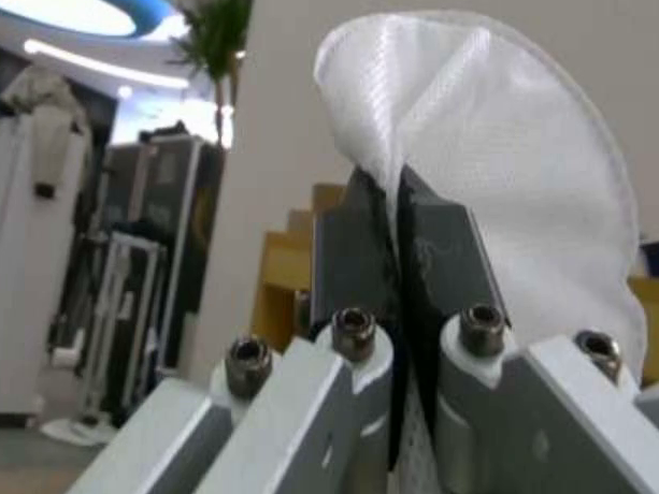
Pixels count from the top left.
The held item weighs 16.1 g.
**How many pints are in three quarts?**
There are six pints in three quarts.

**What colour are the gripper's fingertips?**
Black

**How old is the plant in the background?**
Can't tell from the photo

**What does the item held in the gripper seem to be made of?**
Thin woven or mesh fabric

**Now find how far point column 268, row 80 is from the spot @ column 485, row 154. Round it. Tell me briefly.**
Somewhere around 212 cm.

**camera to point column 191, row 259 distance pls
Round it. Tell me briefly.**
301 cm or so.

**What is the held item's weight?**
16.1 g

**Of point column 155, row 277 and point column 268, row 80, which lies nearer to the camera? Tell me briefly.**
Should be point column 268, row 80.

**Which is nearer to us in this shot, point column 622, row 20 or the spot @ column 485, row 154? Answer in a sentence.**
The nearer one is the spot @ column 485, row 154.

